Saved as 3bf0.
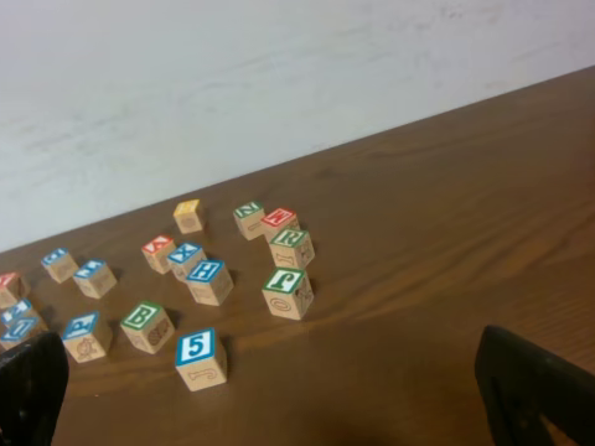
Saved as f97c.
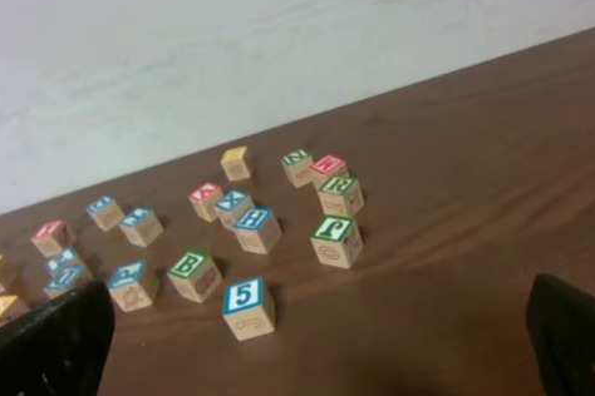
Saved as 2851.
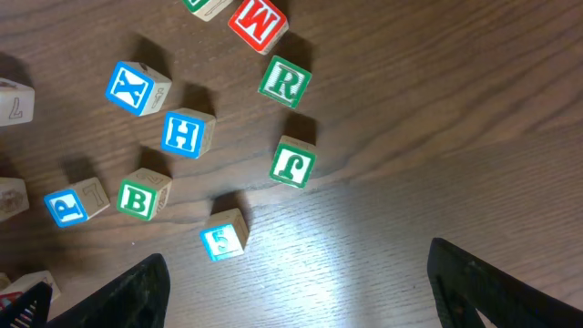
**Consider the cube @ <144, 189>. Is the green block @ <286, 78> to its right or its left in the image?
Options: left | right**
right

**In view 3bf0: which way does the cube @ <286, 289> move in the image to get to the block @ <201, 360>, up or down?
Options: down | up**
down

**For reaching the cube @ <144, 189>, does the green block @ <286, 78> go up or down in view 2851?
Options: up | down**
down

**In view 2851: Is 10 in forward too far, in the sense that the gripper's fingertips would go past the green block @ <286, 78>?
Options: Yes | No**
Yes

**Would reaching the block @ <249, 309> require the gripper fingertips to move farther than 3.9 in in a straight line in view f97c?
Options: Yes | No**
Yes

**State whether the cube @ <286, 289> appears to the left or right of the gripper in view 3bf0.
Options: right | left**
right

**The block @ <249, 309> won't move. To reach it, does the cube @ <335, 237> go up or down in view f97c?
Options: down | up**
down

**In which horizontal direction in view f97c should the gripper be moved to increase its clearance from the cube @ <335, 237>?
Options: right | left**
left

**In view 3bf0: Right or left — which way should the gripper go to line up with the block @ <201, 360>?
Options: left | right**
left

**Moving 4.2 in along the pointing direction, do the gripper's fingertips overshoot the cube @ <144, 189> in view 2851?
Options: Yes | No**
No

